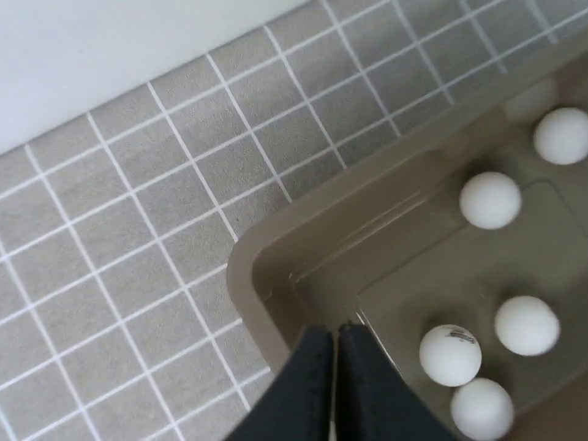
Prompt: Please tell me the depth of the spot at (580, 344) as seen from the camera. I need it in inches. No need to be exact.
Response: 15

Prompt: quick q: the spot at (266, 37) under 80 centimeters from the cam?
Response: yes

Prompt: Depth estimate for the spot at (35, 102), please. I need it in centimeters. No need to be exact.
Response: 35

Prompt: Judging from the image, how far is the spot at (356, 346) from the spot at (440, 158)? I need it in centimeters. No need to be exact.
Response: 26

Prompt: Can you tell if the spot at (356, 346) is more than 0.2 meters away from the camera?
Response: no

